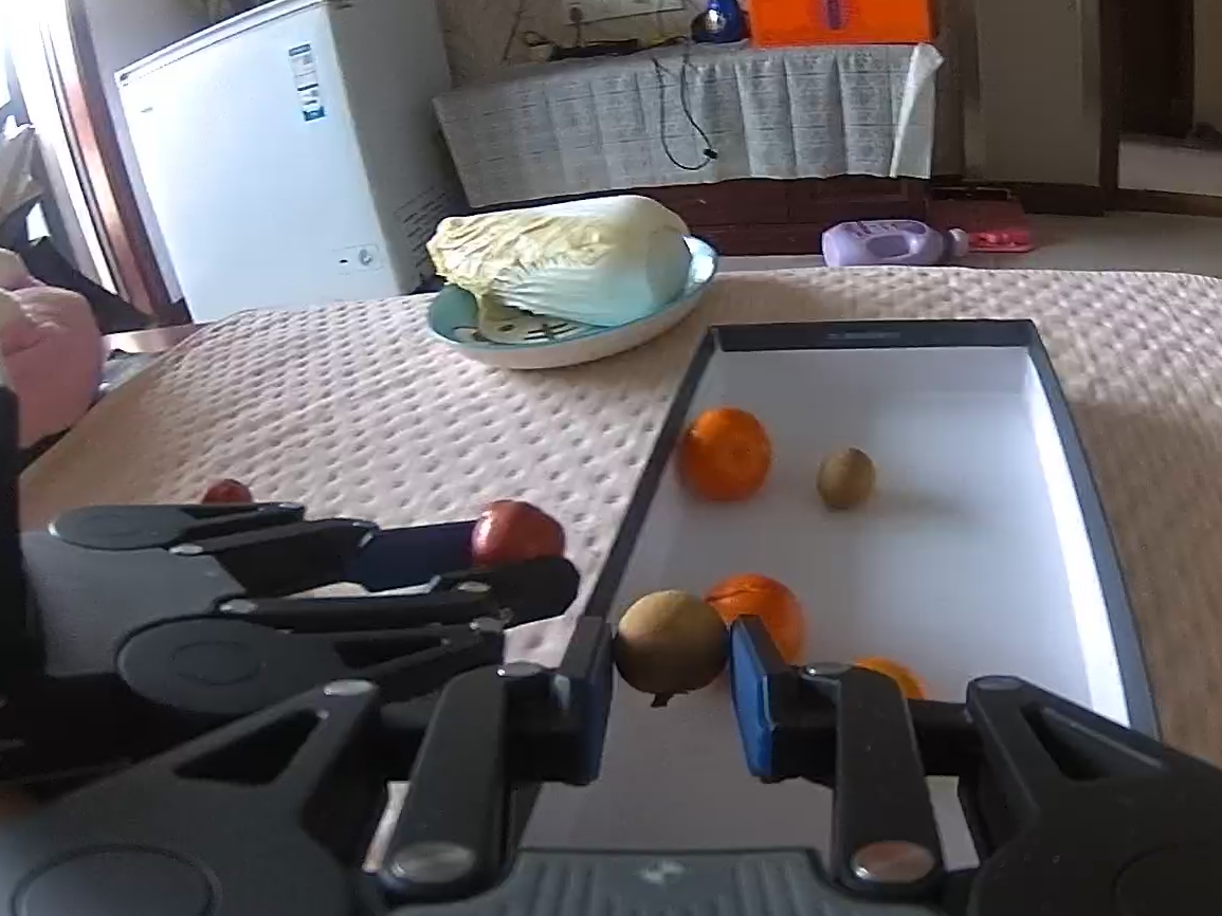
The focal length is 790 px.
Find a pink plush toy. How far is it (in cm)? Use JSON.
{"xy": [44, 335], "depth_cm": 50.3}
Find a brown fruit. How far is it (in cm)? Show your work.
Pixel: (673, 641)
Endpoints: (648, 594), (691, 691)
Apparent span = √((691 − 648)² + (691 − 594)²) = 106 px
Physical span ≈ 2.0 cm
Depth = focal length × physical span ÷ apparent span = 790 × 2.0 ÷ 106 = 14.9 cm
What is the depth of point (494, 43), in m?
2.071
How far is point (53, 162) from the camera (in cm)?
175.7
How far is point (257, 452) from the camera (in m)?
0.468
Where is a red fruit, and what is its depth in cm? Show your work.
Pixel: (514, 531)
Endpoints: (472, 538), (557, 522)
Apparent span = √((557 − 472)² + (538 − 522)²) = 86 px
Physical span ≈ 2.8 cm
Depth = focal length × physical span ÷ apparent span = 790 × 2.8 ÷ 86 = 25.7 cm
